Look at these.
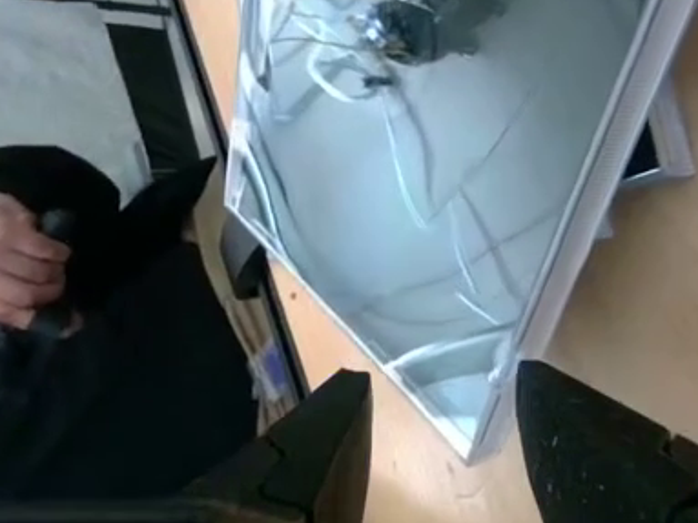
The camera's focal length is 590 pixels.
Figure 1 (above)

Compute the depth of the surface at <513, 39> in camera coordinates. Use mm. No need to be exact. 97
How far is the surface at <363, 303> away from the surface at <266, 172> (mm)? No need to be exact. 51
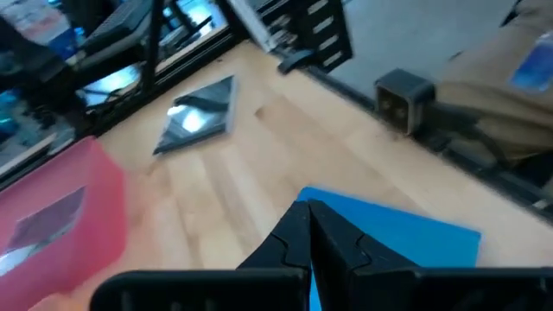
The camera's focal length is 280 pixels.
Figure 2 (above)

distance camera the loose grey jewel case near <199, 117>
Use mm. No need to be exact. 426
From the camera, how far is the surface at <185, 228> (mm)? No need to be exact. 297
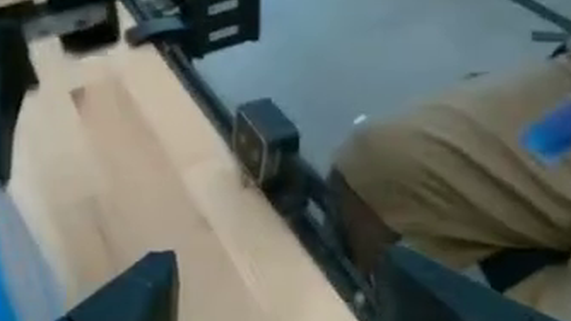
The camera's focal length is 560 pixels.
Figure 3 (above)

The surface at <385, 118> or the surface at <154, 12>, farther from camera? surface at <385, 118>
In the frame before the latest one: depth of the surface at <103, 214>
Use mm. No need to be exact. 306
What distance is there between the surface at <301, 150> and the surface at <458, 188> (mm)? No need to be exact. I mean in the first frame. 55
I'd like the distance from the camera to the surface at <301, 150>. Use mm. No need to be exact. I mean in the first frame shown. 152
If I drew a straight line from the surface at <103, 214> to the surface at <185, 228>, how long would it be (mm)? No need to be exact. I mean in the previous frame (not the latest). 96
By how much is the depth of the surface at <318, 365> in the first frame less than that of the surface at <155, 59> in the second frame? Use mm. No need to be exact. 307
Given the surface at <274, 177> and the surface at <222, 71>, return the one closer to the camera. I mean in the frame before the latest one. surface at <274, 177>
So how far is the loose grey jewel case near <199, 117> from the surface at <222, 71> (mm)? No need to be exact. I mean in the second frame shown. 137
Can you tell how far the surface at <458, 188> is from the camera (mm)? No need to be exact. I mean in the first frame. 110
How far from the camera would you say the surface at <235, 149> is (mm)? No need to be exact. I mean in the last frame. 400
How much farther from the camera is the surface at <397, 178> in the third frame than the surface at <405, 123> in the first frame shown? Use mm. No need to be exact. 688
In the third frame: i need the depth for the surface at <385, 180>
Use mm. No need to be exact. 820
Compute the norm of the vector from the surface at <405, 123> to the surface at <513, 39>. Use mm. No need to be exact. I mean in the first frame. 28
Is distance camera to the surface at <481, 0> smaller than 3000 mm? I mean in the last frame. yes
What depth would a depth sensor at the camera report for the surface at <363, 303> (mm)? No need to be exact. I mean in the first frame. 140
